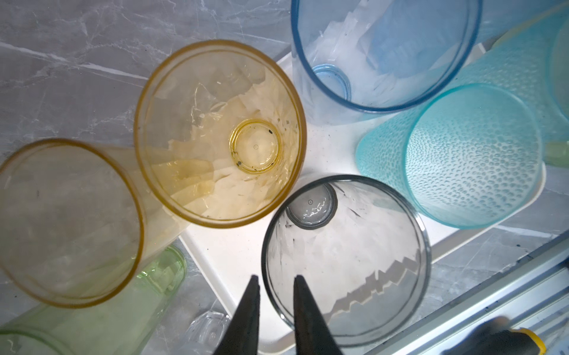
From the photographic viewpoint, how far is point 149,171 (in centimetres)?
9.9

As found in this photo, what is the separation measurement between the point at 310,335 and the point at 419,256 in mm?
72

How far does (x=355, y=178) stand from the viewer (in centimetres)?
9.5

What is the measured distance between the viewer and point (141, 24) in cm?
23.1

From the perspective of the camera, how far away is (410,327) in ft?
0.830

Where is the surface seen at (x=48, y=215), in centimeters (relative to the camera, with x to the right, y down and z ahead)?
(-12.7, 2.2, 11.0)

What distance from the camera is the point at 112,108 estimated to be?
0.241 meters

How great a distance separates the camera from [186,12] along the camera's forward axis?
228mm

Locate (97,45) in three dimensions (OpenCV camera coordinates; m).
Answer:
(-0.212, -0.142, 0.235)

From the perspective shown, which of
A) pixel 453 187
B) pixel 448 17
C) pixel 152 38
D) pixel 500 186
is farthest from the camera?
pixel 152 38

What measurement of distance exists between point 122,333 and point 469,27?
0.259m

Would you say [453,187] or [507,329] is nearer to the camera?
[453,187]

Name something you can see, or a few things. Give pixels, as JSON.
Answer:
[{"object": "yellow glass", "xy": [220, 132]}, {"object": "smoky grey glass", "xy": [344, 255]}]

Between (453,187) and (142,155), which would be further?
(453,187)

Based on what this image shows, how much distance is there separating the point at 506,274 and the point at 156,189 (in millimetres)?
378

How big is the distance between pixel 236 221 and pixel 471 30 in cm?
13.4

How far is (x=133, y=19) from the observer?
231 millimetres

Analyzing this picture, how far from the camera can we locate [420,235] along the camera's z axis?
96mm
